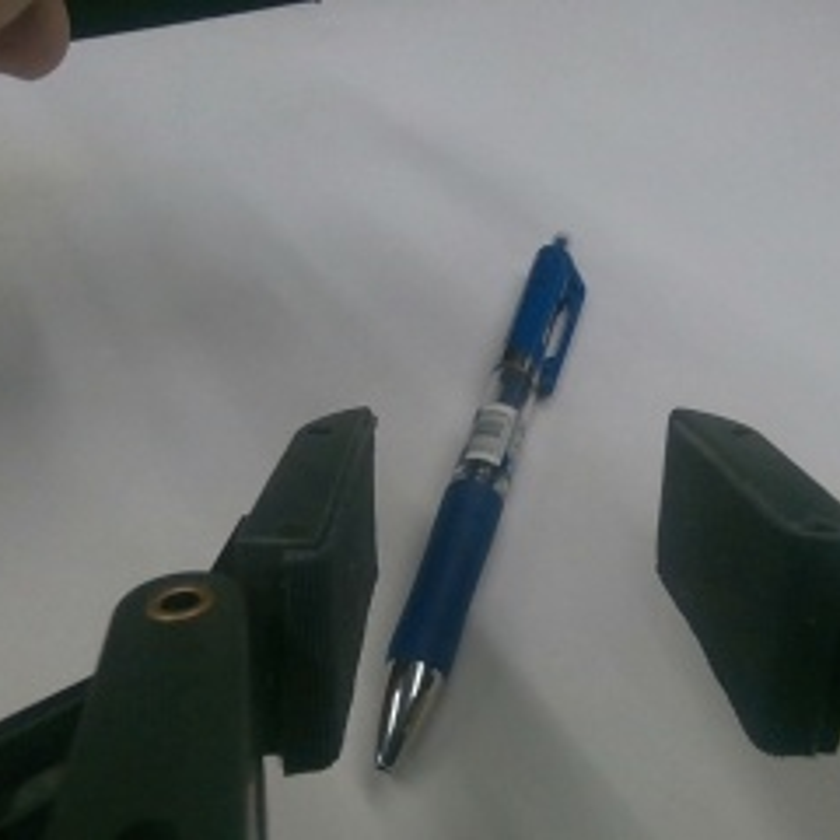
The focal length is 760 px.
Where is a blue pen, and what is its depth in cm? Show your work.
Pixel: (477, 484)
Edge pixels: (447, 494), (499, 514)
Size in pixels = √((499 − 447)² + (514 − 494)²) = 56 px
Real size ≈ 1.1 cm
Depth = focal length × real size / size in pixels = 760 × 1.1 / 56 = 14.9 cm
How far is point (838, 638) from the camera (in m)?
0.07
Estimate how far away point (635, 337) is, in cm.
19.4
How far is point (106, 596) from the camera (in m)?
0.14
